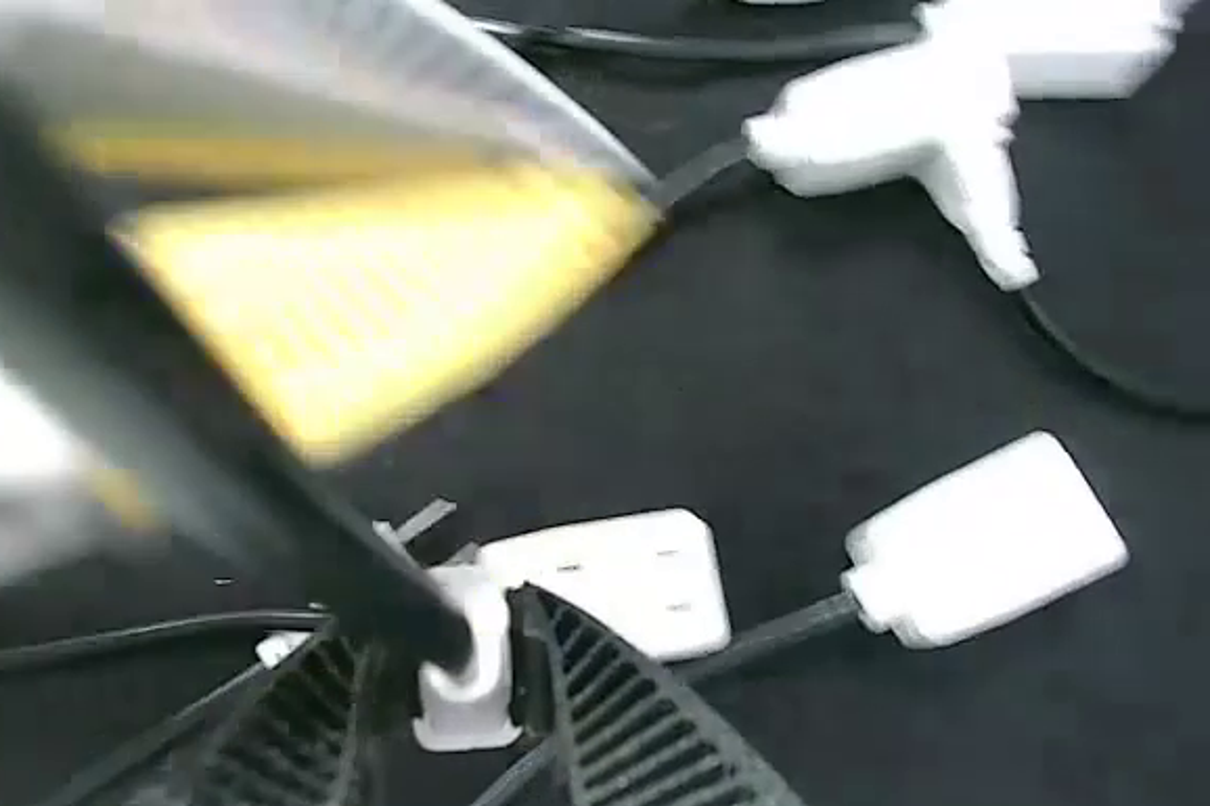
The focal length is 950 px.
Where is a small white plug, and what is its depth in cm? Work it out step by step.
Pixel: (1012, 532)
Edges: (861, 608), (1091, 493)
Apparent span = sqrt((1091 - 861)**2 + (608 - 493)**2) = 257 px
Real span ~ 5.5 cm
Distance = focal length * real span / apparent span = 950 * 5.5 / 257 = 20.3 cm
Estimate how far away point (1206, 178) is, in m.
0.255
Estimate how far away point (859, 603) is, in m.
0.207
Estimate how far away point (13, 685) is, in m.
0.208
